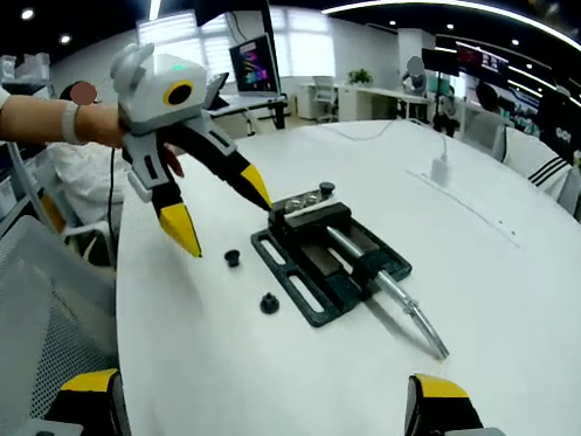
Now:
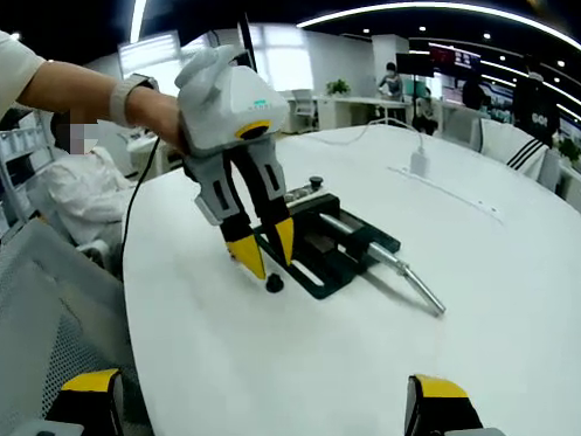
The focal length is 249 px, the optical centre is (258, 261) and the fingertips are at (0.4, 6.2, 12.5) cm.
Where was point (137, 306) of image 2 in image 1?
[129, 310]
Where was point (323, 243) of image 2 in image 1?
[327, 262]
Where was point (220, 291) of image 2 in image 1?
[211, 305]
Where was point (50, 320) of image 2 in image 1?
[41, 323]
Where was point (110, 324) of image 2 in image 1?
[102, 325]
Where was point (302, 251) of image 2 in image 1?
[302, 267]
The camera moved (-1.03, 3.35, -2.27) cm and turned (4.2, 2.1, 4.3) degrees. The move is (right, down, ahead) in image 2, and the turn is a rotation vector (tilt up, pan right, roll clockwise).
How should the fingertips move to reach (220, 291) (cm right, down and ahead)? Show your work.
Match in image 1: (211, 305)
Lens distortion: small
Without the rotation = (211, 305) rotated by (-4.2, -2.1, -4.3) degrees = (205, 328)
Parallax in y = 328 - 291 = 37 px
Pixels from centre = 328 - 261 = 67 px
Depth = (focal length · move down - pixels from centre · move ahead) / parallax = (249 · 3.35 - 67 · (-2.27)) / 37 = (834.15 - (-152.09)) / 37 = 986.24 / 37 = 26.7 cm
Right of the camera = (x - centre x) · depth / focal length = (220 - 258) · 26.7 / 249 = -4.1 cm
Down from the camera = (y - centre y) · depth / focal length = (291 - 261) · 26.7 / 249 = 3.2 cm
Offset = (right, down, depth) - fingertips = (-4.1, 3.2, 26.7) - (0.4, 6.2, 12.5) = (-4.5, -3.0, 14.2) cm
If I closed now, would that point be between the fingertips? no
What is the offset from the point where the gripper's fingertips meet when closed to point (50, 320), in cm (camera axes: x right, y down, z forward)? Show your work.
Match in image 1: (41, 323)
Lens distortion: too large to triangulate
Estimated depth ≈ 18.7 cm
Right of the camera ≈ -21.8 cm
Down from the camera ≈ 6.2 cm
Offset = (right, down, depth) - fingertips = (-21.8, 6.2, 18.7) - (0.4, 6.2, 12.5) = (-22.2, 0.0, 6.2) cm
If I closed now, would that point be between the fingertips? no
